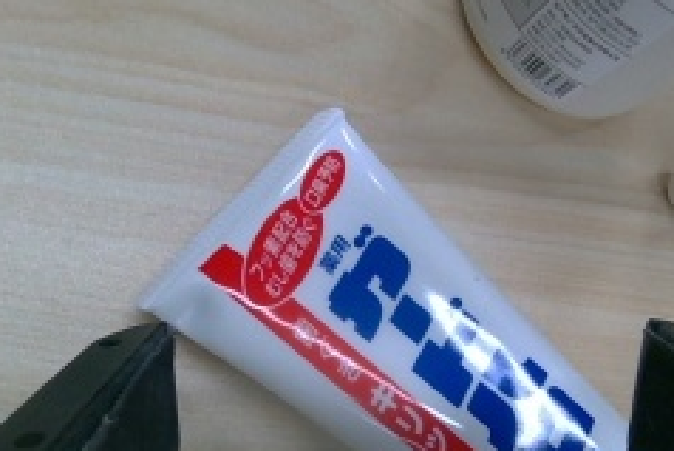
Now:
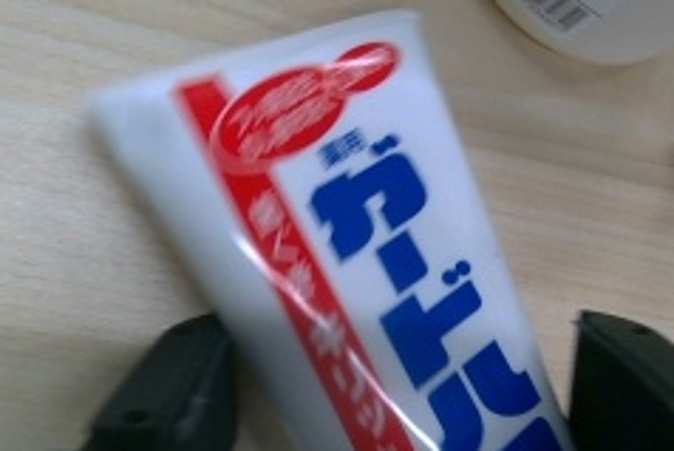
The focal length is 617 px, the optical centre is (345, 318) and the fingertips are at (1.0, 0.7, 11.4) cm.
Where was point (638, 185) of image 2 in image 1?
[628, 210]
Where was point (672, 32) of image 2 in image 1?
[642, 93]
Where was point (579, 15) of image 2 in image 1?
[569, 86]
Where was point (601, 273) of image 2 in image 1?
[606, 282]
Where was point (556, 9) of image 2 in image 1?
[551, 83]
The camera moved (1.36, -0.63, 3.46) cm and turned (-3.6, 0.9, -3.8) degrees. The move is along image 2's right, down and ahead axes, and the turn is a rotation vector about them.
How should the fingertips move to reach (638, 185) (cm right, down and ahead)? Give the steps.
Match in image 1: (628, 210)
Lens distortion: small
Without the rotation = (628, 210) rotated by (3.6, -0.9, 3.8) degrees = (628, 189)
Shift in x = 628 - 638 = -10 px
Pixels from centre = 628 - 345 = 283 px
Depth = (focal length * move right - pixels from centre * move ahead) / shift = (617 * 1.36 - 283 * 3.46) / (-10) = (839.12 - 979.18) / (-10) = -140.06 / (-10) = 14.0 cm
Right of the camera = (x - centre x) * depth / focal length = (638 - 345) * 14.0 / 617 = 6.6 cm
Down from the camera = (y - centre y) * depth / focal length = (185 - 318) * 14.0 / 617 = -3.0 cm
Offset = (right, down, depth) - fingertips = (6.6, -3.0, 14.0) - (1.0, 0.7, 11.4) = (5.6, -3.7, 2.6) cm
Between the fingers? no
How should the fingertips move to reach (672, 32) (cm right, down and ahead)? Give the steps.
Match in image 1: (642, 93)
Lens distortion: small
Without the rotation = (642, 93) rotated by (3.6, -0.9, 3.8) degrees = (653, 70)
Shift in y = 70 - 32 = 38 px
Pixels from centre = 70 - 318 = -248 px
Depth = (focal length * move down - pixels from centre * move ahead) / shift = (617 * (-0.63) - (-248) * 3.46) / 38 = (-388.71 - (-858.08)) / 38 = 469.37 / 38 = 12.4 cm
Right of the camera = (x - centre x) * depth / focal length = (672 - 345) * 12.4 / 617 = 6.6 cm
Down from the camera = (y - centre y) * depth / focal length = (32 - 318) * 12.4 / 617 = -5.7 cm
Offset = (right, down, depth) - fingertips = (6.6, -5.7, 12.4) - (1.0, 0.7, 11.4) = (5.6, -6.4, 1.0) cm
Between the fingers? no
